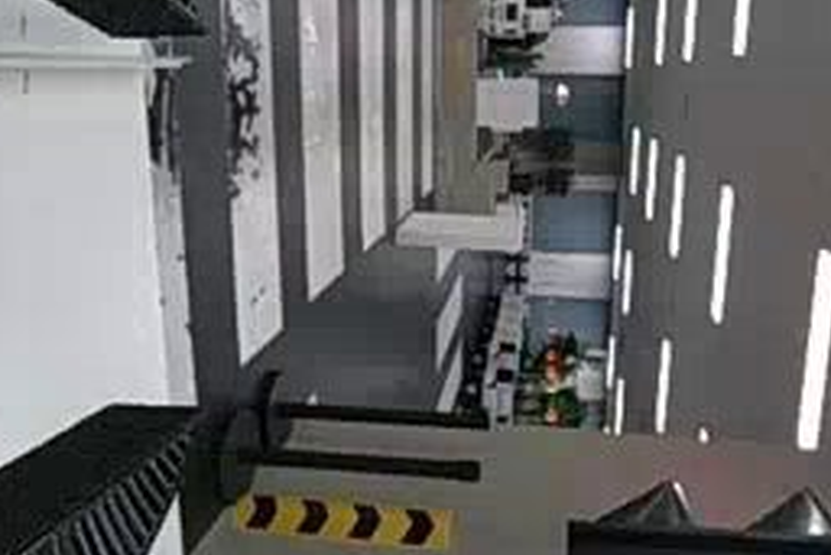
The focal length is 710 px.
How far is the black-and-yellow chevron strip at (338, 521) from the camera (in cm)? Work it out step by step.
Actual size ≈ 76.2 cm
Opposite edges: (234, 512), (448, 532)
Size in pixels = √((448 − 234)² + (532 − 512)²) = 215 px
Distance = focal length × actual size ÷ size in pixels = 710 × 76.2 ÷ 215 = 251.6 cm
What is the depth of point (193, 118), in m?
2.15
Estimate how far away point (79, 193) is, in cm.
52.8
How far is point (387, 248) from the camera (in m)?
4.82
